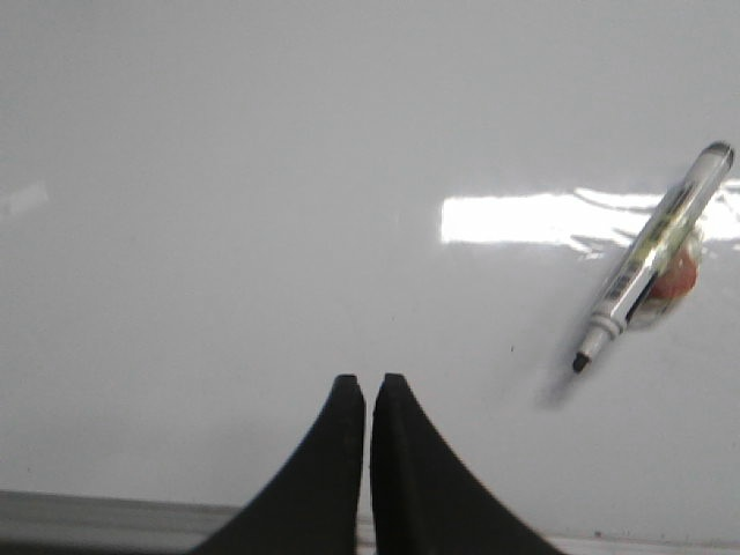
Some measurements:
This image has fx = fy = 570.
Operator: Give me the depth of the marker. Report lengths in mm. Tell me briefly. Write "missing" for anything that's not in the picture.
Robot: It's 256 mm away.
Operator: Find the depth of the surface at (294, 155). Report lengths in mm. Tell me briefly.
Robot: Its depth is about 312 mm.
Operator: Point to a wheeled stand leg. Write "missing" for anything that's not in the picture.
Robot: missing
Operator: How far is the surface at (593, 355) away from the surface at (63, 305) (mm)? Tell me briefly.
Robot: ~246 mm
